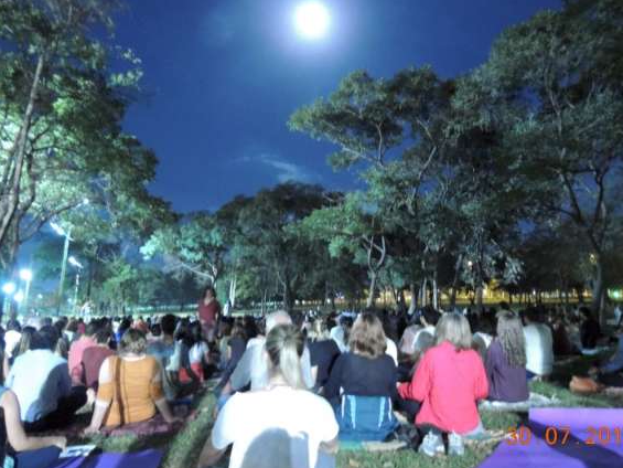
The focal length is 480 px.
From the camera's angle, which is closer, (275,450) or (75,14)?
(275,450)

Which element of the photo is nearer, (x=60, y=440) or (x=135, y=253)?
(x=60, y=440)

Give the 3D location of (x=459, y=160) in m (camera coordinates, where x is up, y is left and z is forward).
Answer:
(3.24, -6.52, 21.25)

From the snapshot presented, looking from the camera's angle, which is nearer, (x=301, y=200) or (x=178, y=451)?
(x=178, y=451)

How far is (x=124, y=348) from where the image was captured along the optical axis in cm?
557

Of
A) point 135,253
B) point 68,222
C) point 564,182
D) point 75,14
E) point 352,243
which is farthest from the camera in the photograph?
point 135,253

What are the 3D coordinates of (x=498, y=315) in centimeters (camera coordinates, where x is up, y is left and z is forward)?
(-112, -259, 666)

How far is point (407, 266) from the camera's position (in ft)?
83.3

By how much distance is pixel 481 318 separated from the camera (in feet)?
36.0

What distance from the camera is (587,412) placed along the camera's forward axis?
516 centimetres

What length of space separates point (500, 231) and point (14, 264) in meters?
20.5

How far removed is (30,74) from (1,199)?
328cm

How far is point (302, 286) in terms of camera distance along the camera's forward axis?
40.0 m

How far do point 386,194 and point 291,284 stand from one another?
61.9 ft

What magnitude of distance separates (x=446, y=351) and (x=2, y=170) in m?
15.2

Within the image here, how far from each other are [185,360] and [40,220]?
38.3ft

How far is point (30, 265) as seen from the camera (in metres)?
40.1

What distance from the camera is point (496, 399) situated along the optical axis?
661cm

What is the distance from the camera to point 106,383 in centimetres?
562

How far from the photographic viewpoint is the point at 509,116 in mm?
16111

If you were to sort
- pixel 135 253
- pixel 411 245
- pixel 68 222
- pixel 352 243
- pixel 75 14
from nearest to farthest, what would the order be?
pixel 75 14 → pixel 68 222 → pixel 352 243 → pixel 411 245 → pixel 135 253

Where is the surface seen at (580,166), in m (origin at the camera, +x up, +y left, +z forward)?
(2.19, -8.68, 15.52)

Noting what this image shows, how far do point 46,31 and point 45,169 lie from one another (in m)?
4.47
